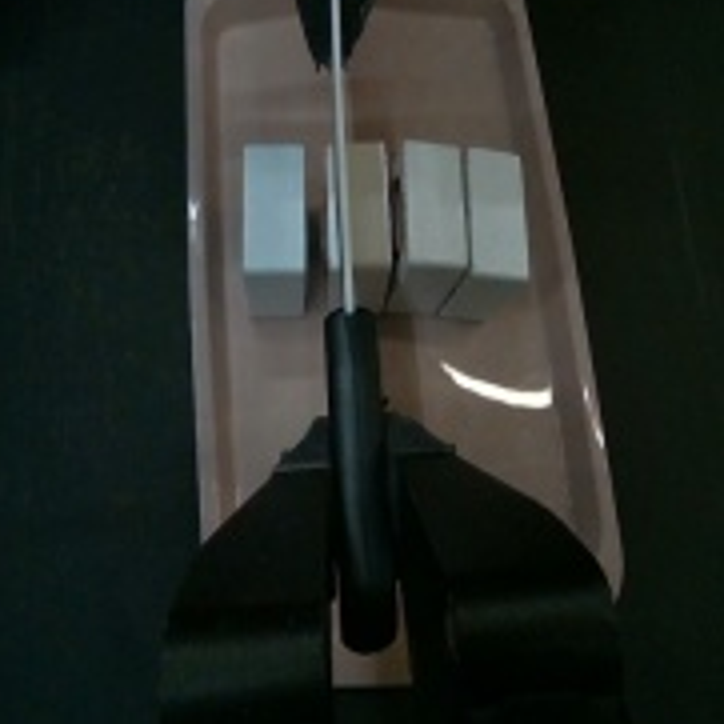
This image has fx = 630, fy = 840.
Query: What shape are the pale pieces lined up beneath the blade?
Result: They are rectangular blocks.
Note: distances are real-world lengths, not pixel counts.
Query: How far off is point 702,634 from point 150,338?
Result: 211 mm
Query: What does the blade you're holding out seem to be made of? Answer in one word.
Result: Metal
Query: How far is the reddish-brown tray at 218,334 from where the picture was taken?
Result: 224 mm
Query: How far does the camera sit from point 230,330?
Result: 229 mm
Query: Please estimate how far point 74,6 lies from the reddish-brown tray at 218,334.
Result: 128 mm
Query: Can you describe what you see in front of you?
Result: I see a pinkish tray on a dark surface, with four pale blocks lined up in a row on it. My black gripper is holding a knife by its dark handle, and the thin blade extends over one of the blocks. The scene is dimly lit, with a bright curved reflection on the tray.
